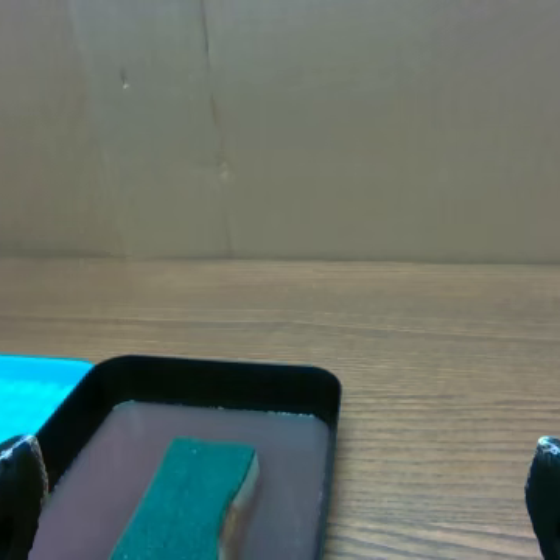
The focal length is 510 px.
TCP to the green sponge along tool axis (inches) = 5.0
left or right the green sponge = left
